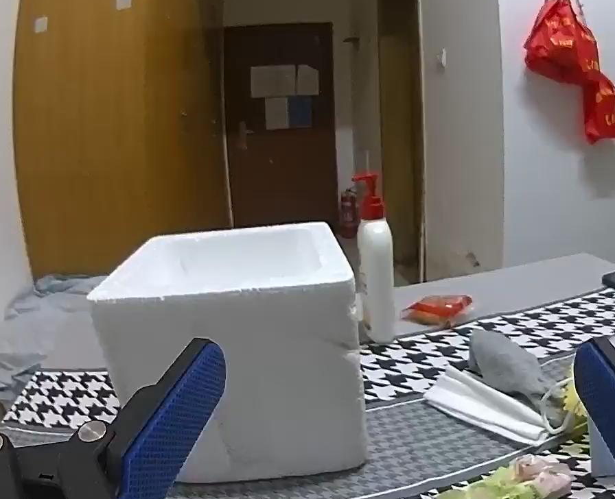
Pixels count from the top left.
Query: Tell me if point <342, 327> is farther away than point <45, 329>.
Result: no
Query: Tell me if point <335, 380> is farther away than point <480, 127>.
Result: no
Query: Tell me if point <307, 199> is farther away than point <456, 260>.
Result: yes
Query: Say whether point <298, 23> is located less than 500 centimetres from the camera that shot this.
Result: yes
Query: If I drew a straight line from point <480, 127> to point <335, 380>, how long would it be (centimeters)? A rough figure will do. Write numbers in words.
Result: one hundred fifty-three centimetres
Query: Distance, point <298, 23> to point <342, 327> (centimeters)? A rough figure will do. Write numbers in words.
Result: three hundred ninety-four centimetres
